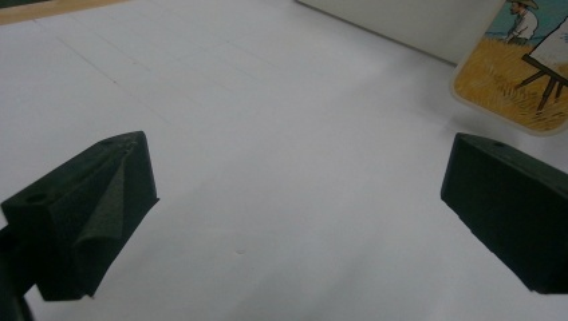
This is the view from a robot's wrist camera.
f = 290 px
Kindly provide the distance between the spot at x=27, y=51 and the spot at x=247, y=18. Report lengths in cm.
22.2
The spot at x=247, y=18: more than 20 centimeters from the lens or not? True or false?
true
Estimate how far from the lens the spot at x=186, y=30 is. Report lengths in cm.
31.8
Estimate how far from the lens the spot at x=86, y=197 is. Report lengths in cm.
6.0
Tell me how far into the scene the spot at x=27, y=51 sits, measured from the camera. Report lengths in cm.
25.6
